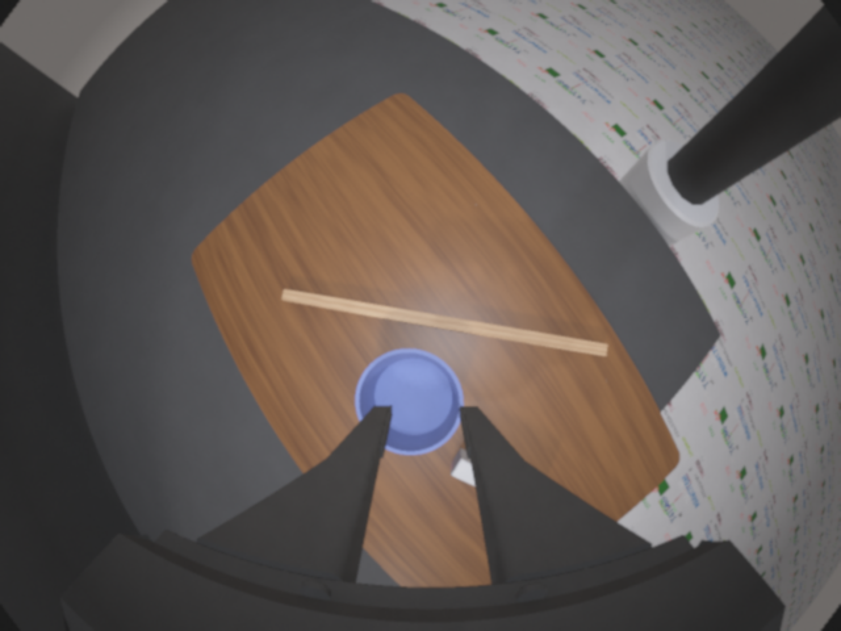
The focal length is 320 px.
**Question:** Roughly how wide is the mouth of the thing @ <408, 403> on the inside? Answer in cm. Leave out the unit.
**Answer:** 6.3

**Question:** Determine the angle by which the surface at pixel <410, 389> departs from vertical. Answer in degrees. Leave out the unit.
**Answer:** 90

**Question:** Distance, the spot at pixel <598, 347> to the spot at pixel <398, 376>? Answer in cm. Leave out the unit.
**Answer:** 14.4

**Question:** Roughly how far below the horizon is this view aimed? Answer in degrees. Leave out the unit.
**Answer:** 82

